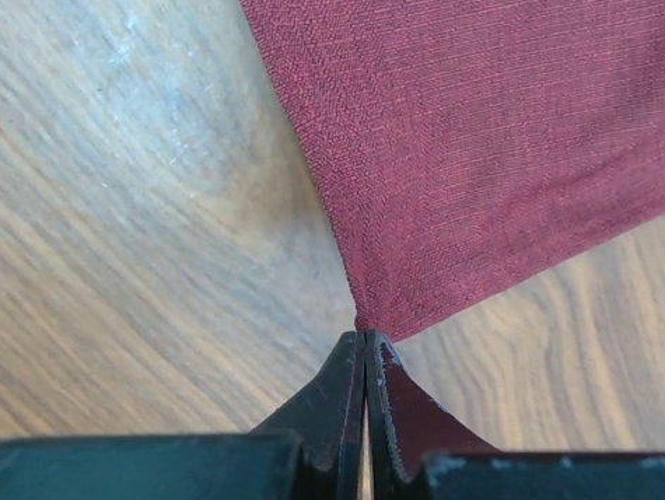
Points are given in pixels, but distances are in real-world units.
The segment joining the point at (321,140) and the point at (536,132) has a length of 2.9 in.
The segment joining the point at (402,41) and the point at (256,234) has a length of 3.1 in.
The segment joining the point at (139,58) and the point at (609,17) has a length of 5.8 in.
The z-distance from the camera to the point at (402,41) is 6.7 in.
As far as I can tell, the point at (139,58) is 6.6 in from the camera.
Checking the point at (609,17) against the point at (294,331), the one with less depth is the point at (609,17).
